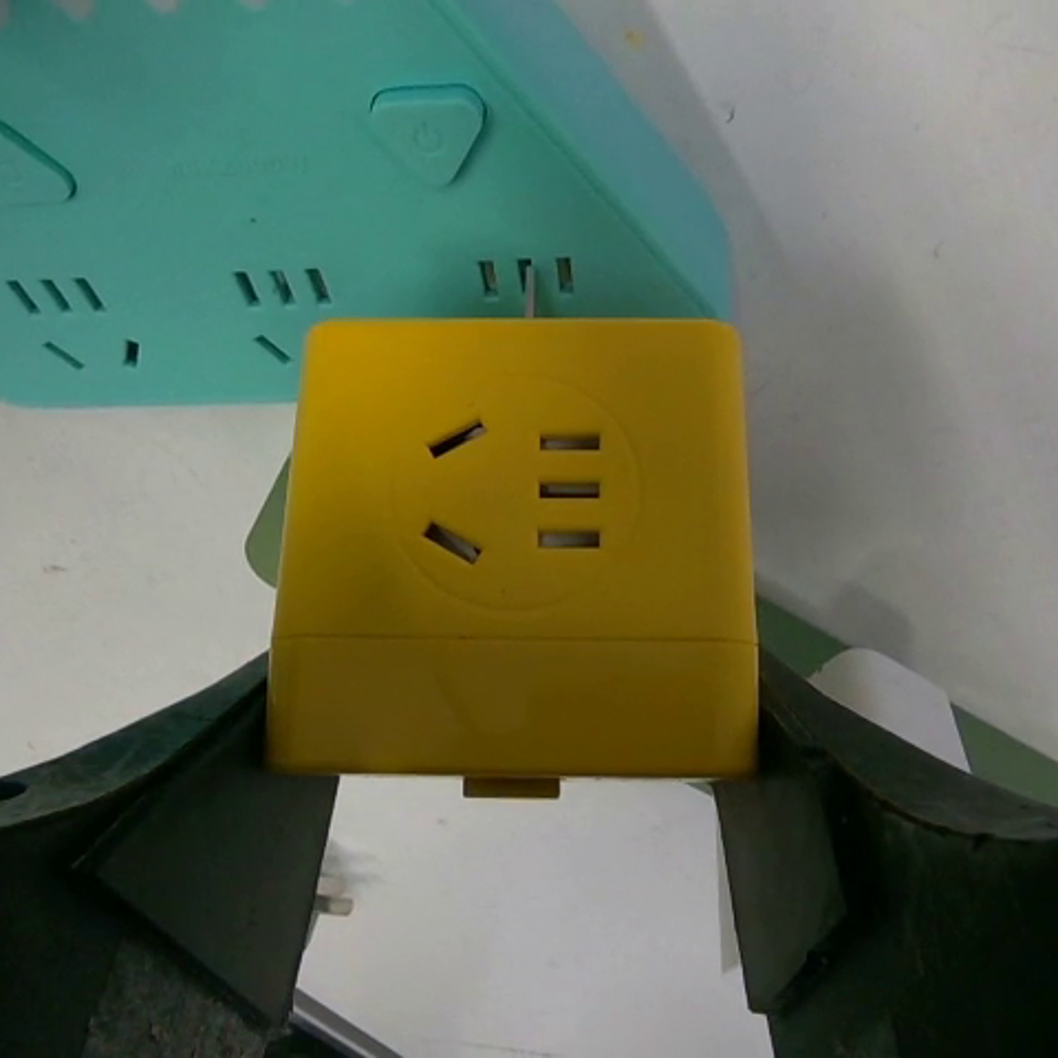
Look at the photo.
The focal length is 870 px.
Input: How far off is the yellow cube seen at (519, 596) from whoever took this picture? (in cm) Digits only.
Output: 10.2
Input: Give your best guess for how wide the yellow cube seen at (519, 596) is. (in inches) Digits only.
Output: 2.2
